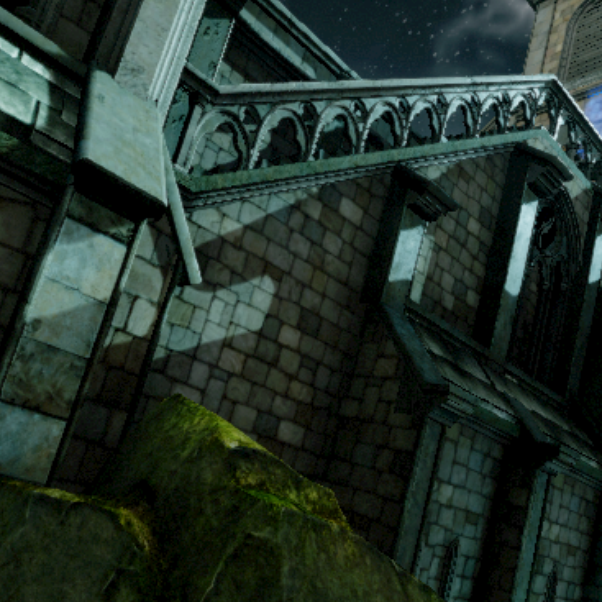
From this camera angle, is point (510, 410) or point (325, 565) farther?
point (510, 410)

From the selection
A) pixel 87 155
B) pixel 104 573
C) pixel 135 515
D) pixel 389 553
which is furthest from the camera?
pixel 389 553

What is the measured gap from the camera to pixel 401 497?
6.85m

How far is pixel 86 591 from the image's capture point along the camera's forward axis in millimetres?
2644

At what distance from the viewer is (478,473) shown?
8.98 m

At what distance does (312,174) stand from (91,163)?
4.54 metres

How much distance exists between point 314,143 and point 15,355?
5786mm

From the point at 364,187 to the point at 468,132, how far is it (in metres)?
3.18

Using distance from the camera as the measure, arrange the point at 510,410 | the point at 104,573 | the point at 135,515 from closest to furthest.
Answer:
the point at 104,573 → the point at 135,515 → the point at 510,410

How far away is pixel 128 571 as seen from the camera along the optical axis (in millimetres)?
2760

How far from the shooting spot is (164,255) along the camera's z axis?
18.7 feet

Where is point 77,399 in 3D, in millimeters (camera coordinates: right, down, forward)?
(-1786, 785, 3907)

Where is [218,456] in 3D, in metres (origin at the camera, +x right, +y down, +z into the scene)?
(-0.58, 1.09, 3.52)

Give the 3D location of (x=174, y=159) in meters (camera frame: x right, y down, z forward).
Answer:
(-1.61, -1.74, 6.57)

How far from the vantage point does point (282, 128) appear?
11338mm

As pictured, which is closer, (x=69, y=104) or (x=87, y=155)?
(x=87, y=155)

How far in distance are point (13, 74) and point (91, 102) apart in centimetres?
67

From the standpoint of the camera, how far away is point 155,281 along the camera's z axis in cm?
559

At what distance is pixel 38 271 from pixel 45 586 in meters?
2.25

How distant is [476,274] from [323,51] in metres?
5.56

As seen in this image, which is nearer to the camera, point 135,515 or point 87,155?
point 135,515

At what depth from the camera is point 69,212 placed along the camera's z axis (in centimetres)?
403

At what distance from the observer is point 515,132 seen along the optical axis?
12409mm
